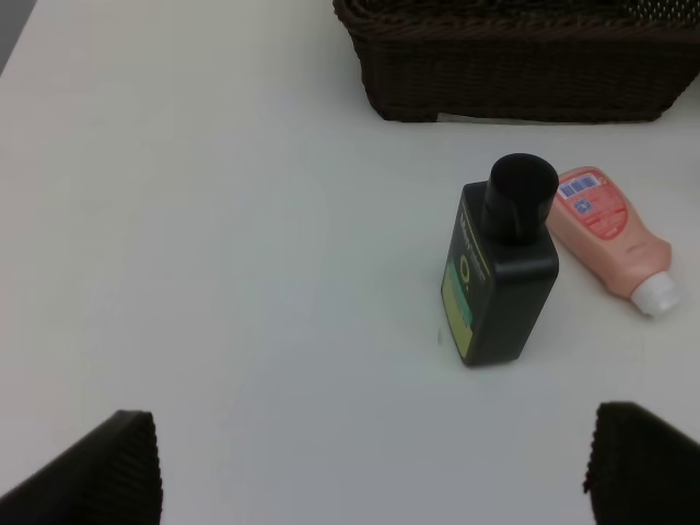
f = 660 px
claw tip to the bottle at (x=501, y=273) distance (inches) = 9
